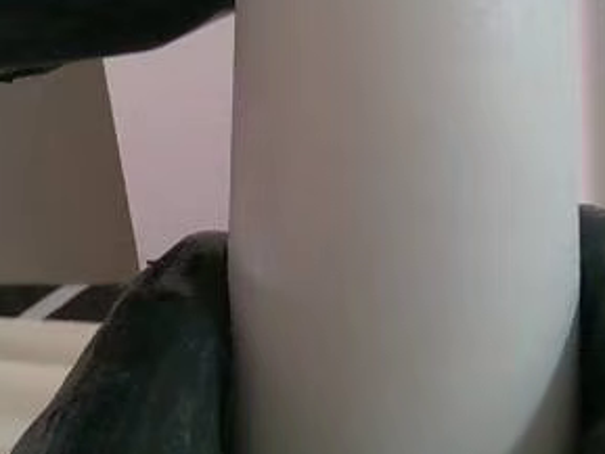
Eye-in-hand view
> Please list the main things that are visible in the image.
Pale smooth object, dark gripper fingers, light wall, brownish-grey surface
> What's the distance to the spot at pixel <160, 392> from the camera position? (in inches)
2.5 inches
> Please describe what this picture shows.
The picture is a close-up view of a smooth, pale upright object positioned between dark gripper fingers, with a light-coloured wall and a brownish-grey surface in the background.
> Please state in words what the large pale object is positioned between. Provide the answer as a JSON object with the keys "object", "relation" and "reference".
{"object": "large pale object", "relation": "between", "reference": "dark gripper fingers"}
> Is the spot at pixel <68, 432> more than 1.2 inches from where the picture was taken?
yes
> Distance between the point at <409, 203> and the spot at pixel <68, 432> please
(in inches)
1.2 inches
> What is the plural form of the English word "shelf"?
The plural form of "shelf" is "shelves".
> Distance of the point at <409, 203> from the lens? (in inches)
2.6 inches
